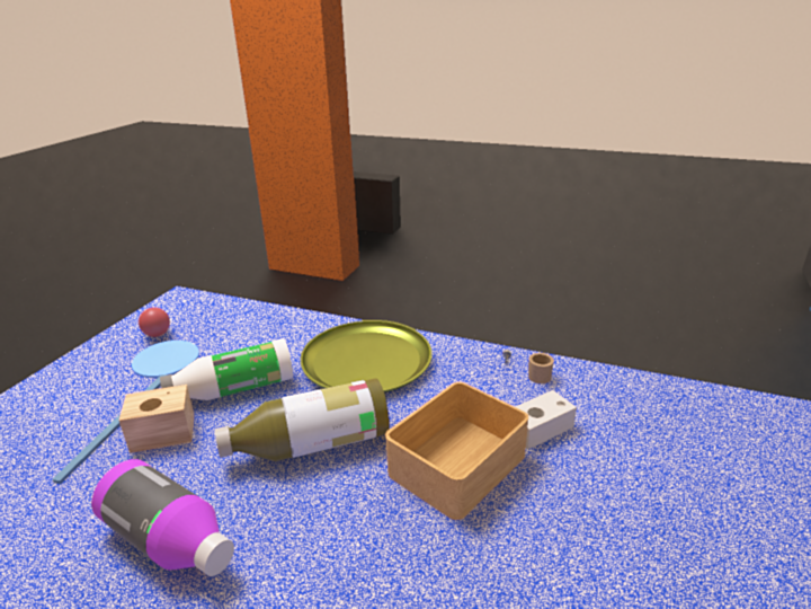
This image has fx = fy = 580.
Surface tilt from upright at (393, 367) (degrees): 90
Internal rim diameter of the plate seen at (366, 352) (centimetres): 16.7
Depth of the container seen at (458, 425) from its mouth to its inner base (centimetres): 4.8
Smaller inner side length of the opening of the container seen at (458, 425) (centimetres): 9.0
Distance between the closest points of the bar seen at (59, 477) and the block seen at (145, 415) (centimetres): 1.8
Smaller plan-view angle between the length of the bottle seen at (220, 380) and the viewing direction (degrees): 67
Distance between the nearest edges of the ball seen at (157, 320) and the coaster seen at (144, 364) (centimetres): 1.6
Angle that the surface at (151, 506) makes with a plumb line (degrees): 70
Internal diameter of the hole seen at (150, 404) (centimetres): 2.3
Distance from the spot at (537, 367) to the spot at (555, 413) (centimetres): 9.2
